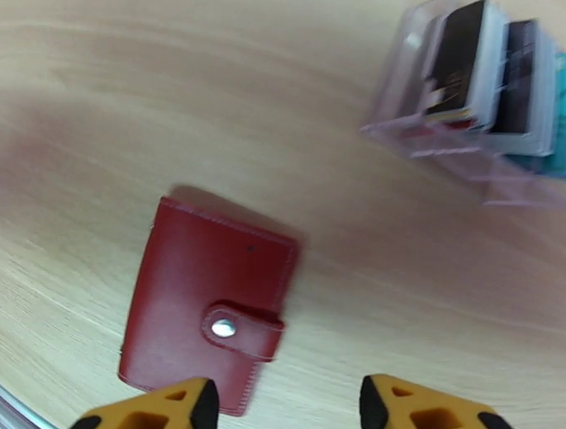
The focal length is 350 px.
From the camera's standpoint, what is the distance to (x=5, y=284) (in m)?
0.175

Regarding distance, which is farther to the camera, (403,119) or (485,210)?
(485,210)

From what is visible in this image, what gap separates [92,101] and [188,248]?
4.61 inches

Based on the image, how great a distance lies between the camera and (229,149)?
7.36 inches

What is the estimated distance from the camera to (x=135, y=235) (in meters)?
0.182

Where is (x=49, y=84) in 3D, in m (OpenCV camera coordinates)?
(-0.163, -0.092, 0.186)

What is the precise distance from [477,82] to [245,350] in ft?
0.566

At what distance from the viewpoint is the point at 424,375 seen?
18.2 cm

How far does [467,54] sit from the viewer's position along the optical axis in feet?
0.468

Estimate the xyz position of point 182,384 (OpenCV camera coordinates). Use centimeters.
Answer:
(-2.7, 4.5, 8.1)

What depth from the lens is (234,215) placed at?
0.185m

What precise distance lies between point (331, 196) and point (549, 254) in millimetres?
169

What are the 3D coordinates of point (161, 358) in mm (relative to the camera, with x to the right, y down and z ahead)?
(-64, 75, 162)

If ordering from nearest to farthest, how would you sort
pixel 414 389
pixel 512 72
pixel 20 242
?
1. pixel 414 389
2. pixel 512 72
3. pixel 20 242

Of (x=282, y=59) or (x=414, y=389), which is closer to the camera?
(x=414, y=389)

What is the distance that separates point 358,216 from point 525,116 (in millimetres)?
106

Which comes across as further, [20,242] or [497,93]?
[20,242]

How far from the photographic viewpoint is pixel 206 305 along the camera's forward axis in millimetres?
166

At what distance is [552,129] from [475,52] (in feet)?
0.181

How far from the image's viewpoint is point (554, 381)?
0.184 m

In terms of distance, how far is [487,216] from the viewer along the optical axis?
0.624 feet

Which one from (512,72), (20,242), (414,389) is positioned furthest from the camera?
(20,242)

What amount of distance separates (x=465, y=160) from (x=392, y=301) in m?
0.093
